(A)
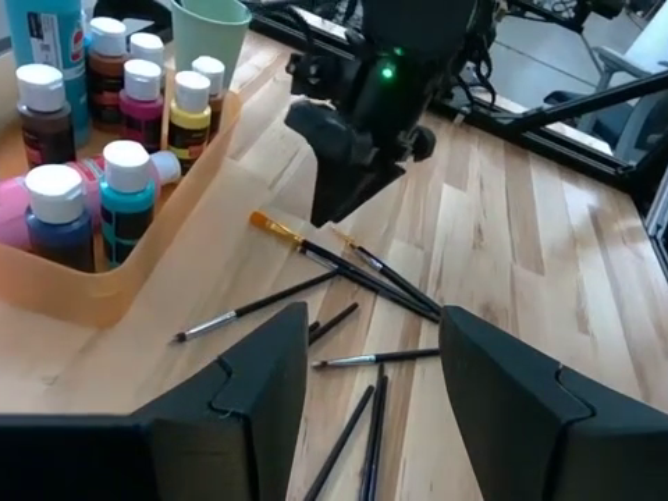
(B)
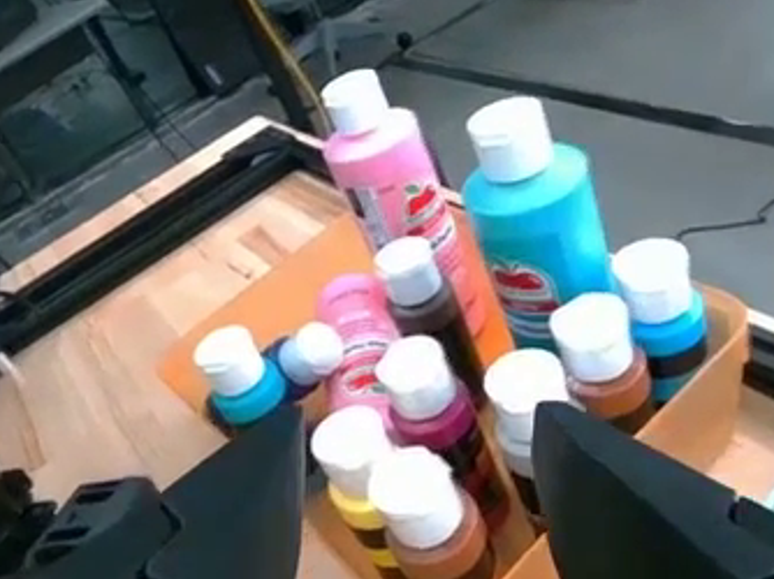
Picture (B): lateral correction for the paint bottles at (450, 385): right
